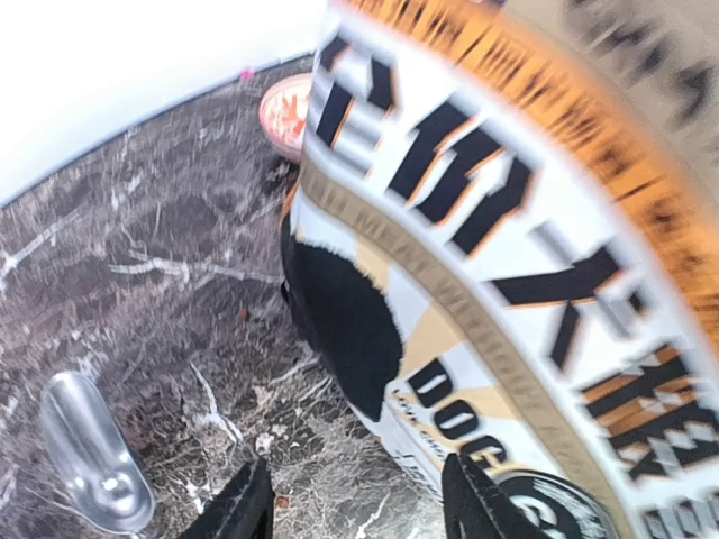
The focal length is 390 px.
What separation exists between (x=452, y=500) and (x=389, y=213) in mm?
90

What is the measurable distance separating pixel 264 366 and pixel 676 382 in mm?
264

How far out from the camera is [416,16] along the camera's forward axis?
0.290 ft

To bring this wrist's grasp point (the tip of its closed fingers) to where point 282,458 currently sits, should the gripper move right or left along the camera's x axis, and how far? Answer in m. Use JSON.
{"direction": "left", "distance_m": 0.051}

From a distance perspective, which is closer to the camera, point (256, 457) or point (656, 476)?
point (656, 476)

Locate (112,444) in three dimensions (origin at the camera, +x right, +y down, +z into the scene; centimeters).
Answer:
(-16.0, 11.7, 20.9)

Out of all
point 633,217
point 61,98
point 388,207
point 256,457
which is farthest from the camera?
point 61,98

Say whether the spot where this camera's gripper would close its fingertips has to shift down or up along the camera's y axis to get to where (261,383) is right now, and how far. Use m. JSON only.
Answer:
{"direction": "down", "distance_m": 0.031}

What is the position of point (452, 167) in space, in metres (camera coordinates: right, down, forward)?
(0.030, -0.030, 0.107)

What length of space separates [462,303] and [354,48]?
8.9 centimetres

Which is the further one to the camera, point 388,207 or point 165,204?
point 165,204

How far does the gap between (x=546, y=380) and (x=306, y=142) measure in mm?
116

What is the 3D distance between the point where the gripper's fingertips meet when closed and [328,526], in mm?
192

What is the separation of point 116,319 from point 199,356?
0.085m

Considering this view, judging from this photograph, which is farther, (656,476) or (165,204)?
(165,204)

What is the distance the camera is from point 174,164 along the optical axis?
1.208 feet

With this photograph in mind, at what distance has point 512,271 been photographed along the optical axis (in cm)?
10.6

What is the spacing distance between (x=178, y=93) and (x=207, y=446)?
41.7cm

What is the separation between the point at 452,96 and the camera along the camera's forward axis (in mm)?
96

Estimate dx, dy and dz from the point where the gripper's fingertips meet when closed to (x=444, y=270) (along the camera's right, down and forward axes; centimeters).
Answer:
(2.9, -5.4, 3.2)

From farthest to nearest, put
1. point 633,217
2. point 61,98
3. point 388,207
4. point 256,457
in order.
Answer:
point 61,98, point 256,457, point 388,207, point 633,217

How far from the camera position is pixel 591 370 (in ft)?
0.305

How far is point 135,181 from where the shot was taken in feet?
1.159

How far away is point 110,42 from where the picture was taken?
314mm

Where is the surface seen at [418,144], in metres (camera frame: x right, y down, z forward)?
(0.021, -0.038, 0.110)

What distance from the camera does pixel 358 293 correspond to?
0.158 metres

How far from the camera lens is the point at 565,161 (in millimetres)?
82
